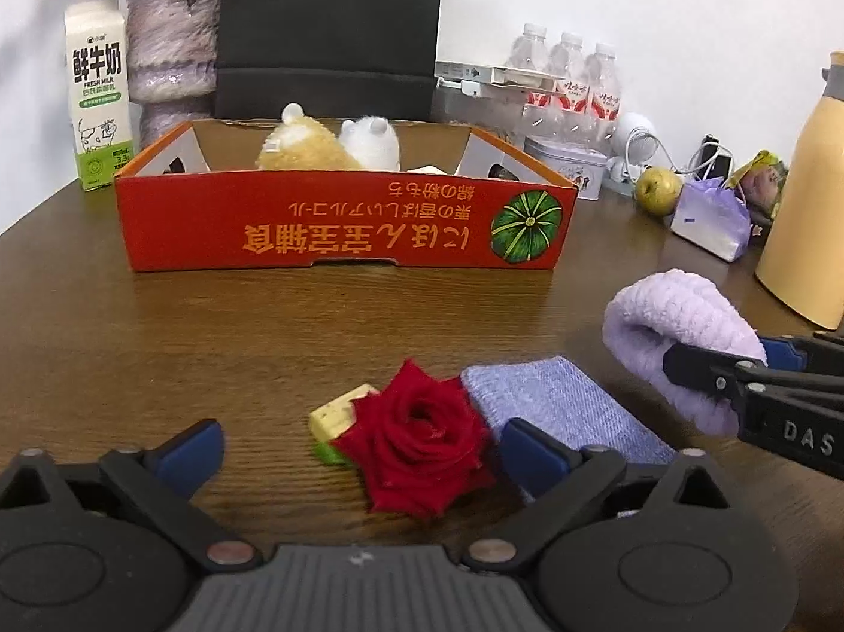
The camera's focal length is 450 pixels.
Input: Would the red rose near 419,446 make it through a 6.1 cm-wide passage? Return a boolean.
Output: true
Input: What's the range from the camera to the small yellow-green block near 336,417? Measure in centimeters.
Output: The camera is 17.8 cm from the small yellow-green block near 336,417.
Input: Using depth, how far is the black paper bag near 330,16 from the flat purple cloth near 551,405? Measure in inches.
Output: I'd say 18.3 in.
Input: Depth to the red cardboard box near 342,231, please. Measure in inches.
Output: I'd estimate 11.5 in.
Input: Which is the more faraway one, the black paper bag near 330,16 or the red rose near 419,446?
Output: The farther one is the black paper bag.
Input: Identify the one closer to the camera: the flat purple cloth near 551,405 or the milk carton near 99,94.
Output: Closer: the flat purple cloth
